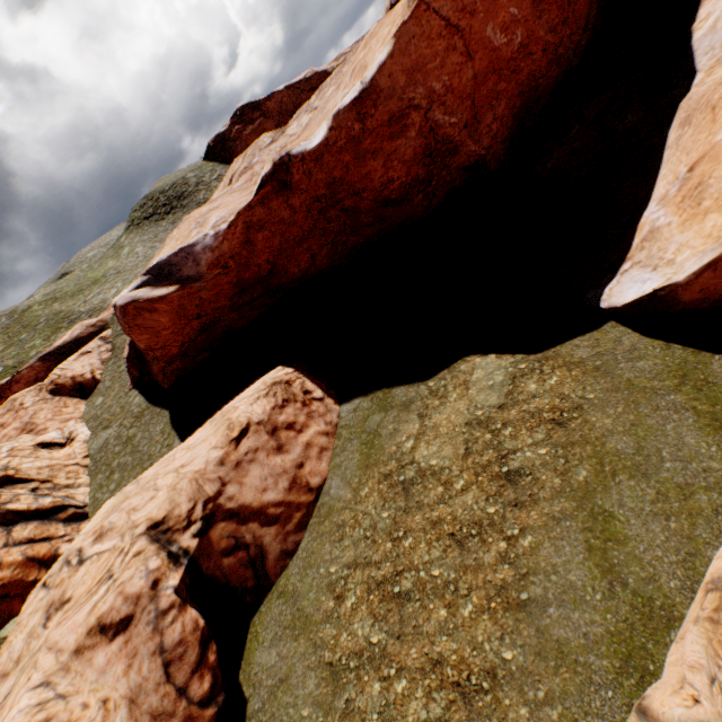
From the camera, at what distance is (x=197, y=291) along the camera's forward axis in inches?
717

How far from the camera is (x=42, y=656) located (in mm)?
8797

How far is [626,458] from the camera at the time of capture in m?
8.88

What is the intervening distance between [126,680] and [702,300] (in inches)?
664

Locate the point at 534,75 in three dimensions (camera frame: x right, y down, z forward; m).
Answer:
(8.46, -13.97, 17.64)

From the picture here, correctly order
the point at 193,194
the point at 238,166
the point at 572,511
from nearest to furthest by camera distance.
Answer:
the point at 572,511
the point at 238,166
the point at 193,194

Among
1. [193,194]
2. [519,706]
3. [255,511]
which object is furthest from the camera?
[193,194]

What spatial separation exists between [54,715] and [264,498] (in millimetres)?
6226

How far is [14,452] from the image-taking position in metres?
19.5

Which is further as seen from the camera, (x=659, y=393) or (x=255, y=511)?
(x=255, y=511)

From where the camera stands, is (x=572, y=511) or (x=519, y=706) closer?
(x=519, y=706)

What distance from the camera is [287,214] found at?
17.3m

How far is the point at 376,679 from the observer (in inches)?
327

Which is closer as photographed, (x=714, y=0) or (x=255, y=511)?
(x=255, y=511)

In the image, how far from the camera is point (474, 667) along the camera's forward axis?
7.71 meters

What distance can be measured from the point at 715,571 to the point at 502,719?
485cm

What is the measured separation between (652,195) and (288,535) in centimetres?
1606

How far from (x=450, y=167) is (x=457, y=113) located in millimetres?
2298

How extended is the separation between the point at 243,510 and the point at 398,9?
2179 cm

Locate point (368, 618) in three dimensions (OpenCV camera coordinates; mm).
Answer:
(187, 6577, 9211)

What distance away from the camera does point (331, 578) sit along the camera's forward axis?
33.9 feet

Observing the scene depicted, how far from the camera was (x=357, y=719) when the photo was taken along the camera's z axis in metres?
7.96

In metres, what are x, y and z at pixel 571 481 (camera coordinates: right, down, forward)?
(5.32, 3.04, 9.12)
